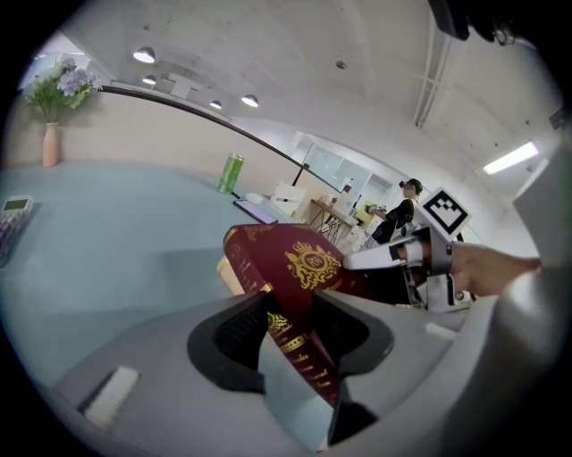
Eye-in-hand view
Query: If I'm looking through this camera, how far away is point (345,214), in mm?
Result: That's 1962 mm.
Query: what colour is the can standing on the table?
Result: the can is green.
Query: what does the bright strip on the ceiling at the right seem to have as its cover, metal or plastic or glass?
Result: plastic or glass, hard to say which
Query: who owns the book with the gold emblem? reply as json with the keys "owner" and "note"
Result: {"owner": null, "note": "can't tell who owns it from the photo"}
